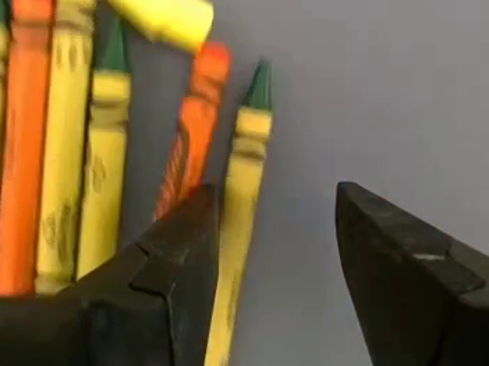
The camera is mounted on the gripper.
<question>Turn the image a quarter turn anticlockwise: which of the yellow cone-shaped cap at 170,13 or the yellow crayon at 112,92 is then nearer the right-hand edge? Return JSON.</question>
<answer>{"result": "the yellow crayon"}</answer>
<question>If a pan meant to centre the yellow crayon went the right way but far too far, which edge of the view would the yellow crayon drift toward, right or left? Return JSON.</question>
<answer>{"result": "right"}</answer>
